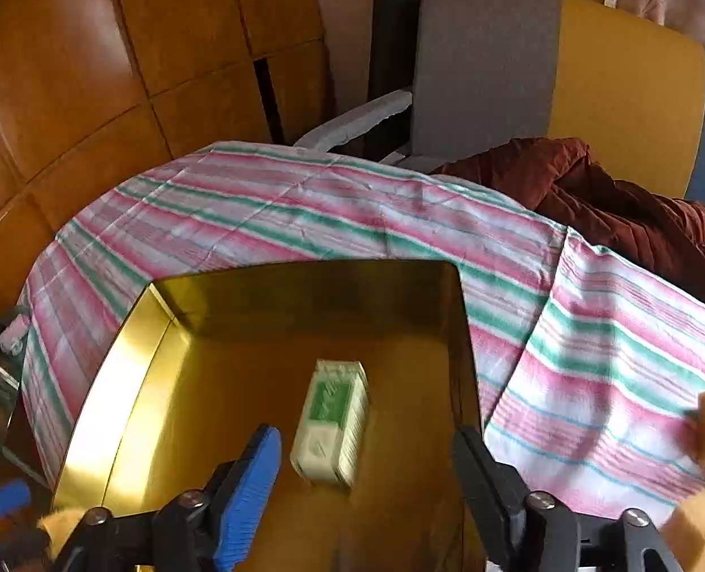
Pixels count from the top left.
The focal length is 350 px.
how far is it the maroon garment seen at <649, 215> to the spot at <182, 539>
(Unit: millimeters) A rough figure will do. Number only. 558
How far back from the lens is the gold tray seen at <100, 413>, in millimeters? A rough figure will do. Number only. 209
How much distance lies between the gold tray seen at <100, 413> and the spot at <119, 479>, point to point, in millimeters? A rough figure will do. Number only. 55
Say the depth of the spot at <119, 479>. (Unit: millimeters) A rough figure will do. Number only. 198
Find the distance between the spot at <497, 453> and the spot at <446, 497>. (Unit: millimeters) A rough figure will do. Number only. 44
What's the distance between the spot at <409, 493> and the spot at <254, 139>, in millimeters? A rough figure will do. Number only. 1141
